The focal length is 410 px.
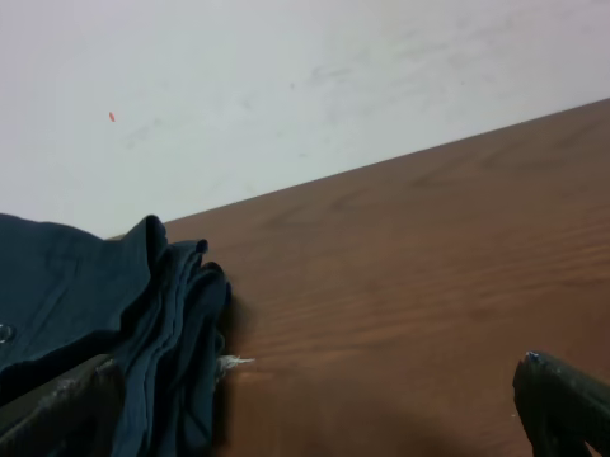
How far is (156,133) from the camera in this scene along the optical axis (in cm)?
56.5

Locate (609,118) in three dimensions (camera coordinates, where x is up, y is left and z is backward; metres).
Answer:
(0.149, -0.412, -0.538)

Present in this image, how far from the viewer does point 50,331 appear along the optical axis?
0.301 m

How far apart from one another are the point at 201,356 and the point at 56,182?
16.78 inches

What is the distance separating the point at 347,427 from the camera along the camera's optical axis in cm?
26.8

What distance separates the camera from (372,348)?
31.7 centimetres

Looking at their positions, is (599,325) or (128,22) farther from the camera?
(128,22)

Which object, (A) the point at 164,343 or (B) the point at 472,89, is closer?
(A) the point at 164,343

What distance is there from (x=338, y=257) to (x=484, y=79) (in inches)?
13.81

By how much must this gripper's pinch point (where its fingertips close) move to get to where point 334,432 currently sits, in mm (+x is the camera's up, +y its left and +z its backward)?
(-99, -17, -172)

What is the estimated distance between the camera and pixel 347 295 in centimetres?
37.8

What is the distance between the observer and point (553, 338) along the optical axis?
11.03 inches

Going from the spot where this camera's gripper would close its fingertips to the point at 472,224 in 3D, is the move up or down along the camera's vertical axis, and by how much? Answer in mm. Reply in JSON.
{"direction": "up", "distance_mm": 38}

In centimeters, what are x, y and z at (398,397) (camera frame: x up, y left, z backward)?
(-11.5, -6.3, -27.5)

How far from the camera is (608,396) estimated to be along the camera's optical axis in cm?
6.7

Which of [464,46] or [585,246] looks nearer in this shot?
[585,246]

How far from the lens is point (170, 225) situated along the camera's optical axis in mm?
618

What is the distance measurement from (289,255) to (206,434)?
22.6 centimetres

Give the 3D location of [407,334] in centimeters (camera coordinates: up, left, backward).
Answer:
(-8.3, -8.0, -32.0)

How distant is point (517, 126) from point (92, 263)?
0.578 m

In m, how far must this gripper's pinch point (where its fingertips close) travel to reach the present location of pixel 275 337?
0.271

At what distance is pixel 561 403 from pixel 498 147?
54.0cm

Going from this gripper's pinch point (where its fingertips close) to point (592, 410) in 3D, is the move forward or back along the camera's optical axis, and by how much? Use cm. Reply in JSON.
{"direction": "back", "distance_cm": 2.7}

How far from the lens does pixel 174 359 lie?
0.274 metres

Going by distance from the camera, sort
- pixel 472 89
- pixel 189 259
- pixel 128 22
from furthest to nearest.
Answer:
pixel 472 89, pixel 128 22, pixel 189 259

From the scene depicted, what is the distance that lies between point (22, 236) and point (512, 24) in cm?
61.7

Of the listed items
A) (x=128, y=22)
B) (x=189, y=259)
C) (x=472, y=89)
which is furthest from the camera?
(x=472, y=89)
